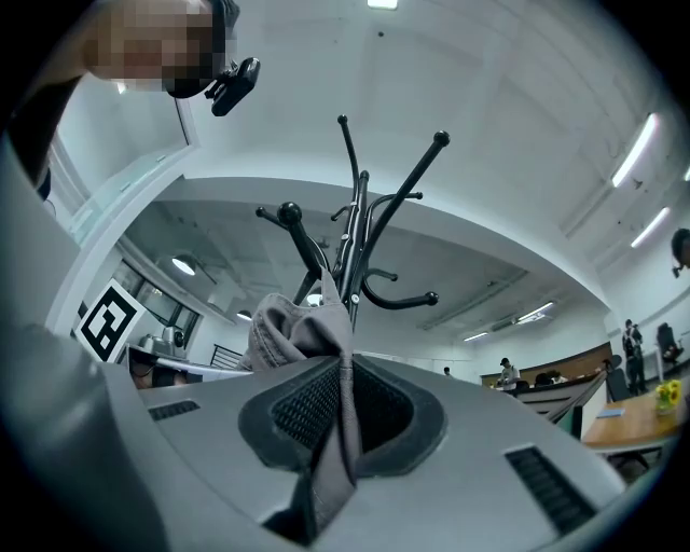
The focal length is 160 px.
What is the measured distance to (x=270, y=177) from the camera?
0.860m

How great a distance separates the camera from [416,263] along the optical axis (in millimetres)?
3292

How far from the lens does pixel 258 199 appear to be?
99.3 centimetres

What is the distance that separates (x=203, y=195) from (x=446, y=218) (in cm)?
180.3

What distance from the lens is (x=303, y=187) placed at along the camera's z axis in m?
0.892

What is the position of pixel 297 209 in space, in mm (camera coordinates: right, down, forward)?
(-42, -57, 131)

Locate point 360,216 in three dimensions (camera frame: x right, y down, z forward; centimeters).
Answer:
(2.7, -10.7, 28.3)

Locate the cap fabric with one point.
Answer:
(293, 328)

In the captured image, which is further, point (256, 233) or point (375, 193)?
point (256, 233)

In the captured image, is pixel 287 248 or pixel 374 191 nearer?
pixel 374 191

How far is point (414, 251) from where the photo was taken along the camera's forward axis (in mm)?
3035

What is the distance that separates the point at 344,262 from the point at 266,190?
1.027 meters

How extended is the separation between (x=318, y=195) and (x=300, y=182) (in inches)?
5.30

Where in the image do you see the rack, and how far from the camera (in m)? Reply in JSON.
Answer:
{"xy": [355, 232], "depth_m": 0.257}

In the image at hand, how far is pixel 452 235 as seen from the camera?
3.293ft

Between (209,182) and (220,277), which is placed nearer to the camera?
(209,182)

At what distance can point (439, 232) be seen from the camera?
3.296 ft

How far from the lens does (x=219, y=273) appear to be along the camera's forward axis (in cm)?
339.9

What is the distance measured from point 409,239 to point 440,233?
1915 mm
